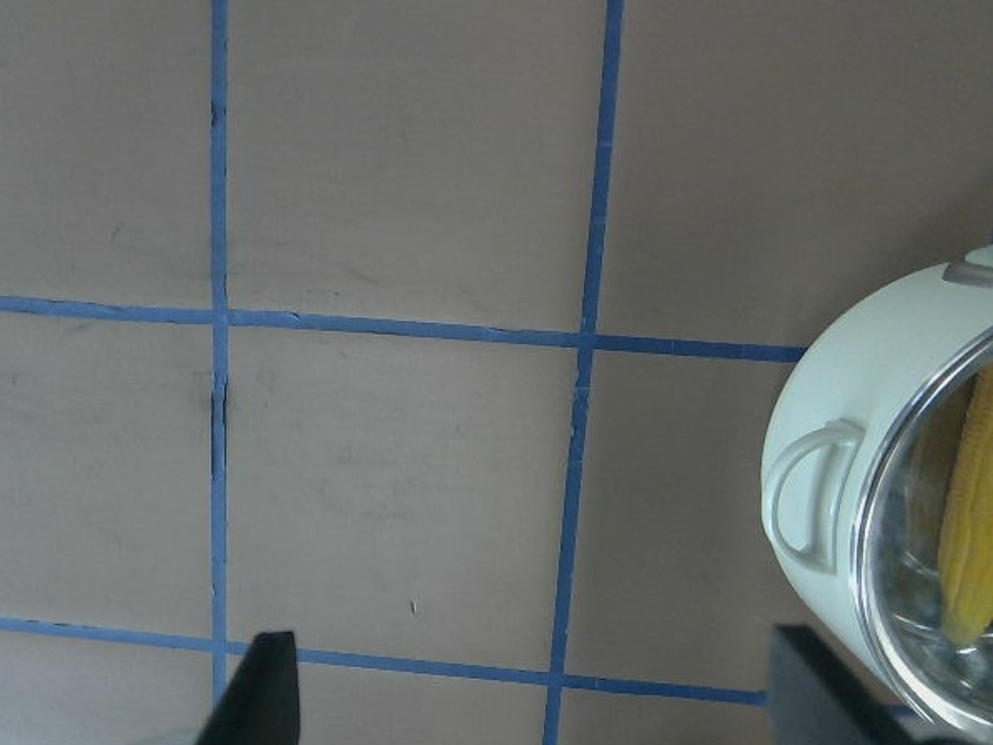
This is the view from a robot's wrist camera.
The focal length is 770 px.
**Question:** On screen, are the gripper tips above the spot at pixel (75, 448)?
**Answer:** No.

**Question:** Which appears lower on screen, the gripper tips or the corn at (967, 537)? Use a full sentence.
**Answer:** The gripper tips are lower in the picture.

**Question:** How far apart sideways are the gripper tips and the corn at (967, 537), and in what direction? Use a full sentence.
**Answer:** To line the gripper up with the corn at (967, 537), it needs to move 261 millimetres to the right.

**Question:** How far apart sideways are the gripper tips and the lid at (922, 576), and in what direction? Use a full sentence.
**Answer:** To line the gripper up with the lid at (922, 576), it needs to move 246 millimetres to the right.

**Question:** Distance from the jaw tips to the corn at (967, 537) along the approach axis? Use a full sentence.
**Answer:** Along the gripper's pointing direction, the corn at (967, 537) lies ahead of the fingertips by 253 millimetres.

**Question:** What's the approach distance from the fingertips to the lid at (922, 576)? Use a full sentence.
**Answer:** Ignoring sideways offset, the lid at (922, 576) is ahead of the fingertips along the gripper's axis by 268 millimetres.

